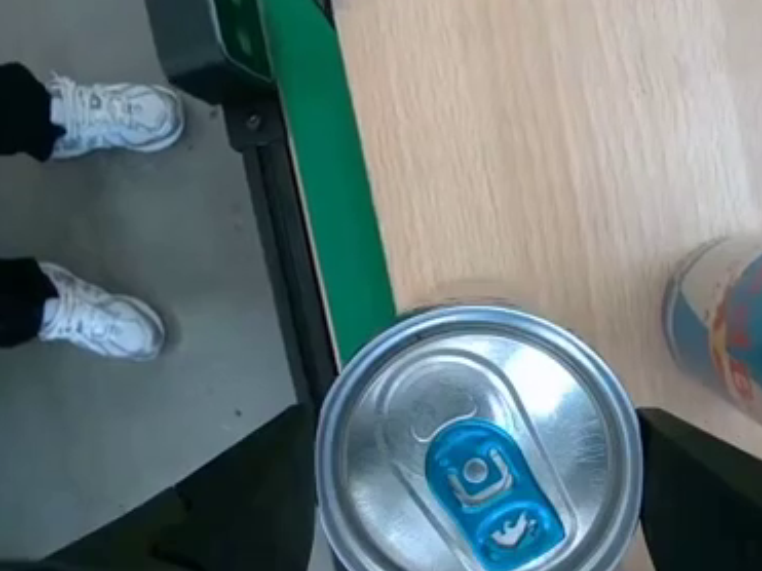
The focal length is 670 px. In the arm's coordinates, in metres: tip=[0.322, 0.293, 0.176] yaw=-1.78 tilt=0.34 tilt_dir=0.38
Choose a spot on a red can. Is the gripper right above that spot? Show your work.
Red can: pixel (481, 471)
Going straight down, the gripper lands at: (476, 435)
Gap right in the picture ≈ 0.003 m
Gap up in the picture ≈ 0.001 m
Picture right, in the arm's axes = (cos(yaw), sin(yaw)) = (cos(-1.78), sin(-1.78)) = (-0.208, -0.978)
Picture up, in the arm's axes = (-sin(yaw), cos(yaw)) = (0.978, -0.208)
Move = gap right × picture right + gap up × picture up = 0.003 × (-0.208, -0.978) + 0.001 × (0.978, -0.208) = (0.000, -0.003) m
New position = tip + move = (0.322, 0.293) + (0.000, -0.003) = (0.322, 0.290) m
Length of the move = √(0.000² + (-0.003)²) = 0.003 m
Lined up (within 0.02 m)? 0.003 < 0.02, so yes
